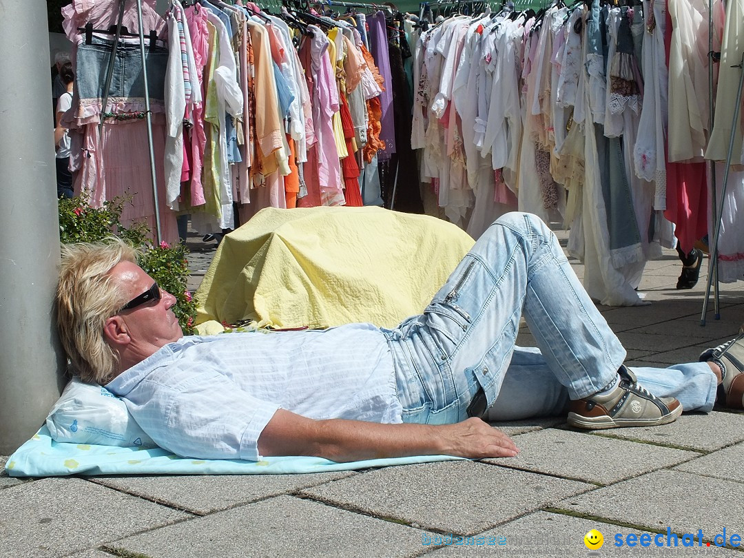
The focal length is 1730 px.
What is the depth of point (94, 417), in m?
5.289
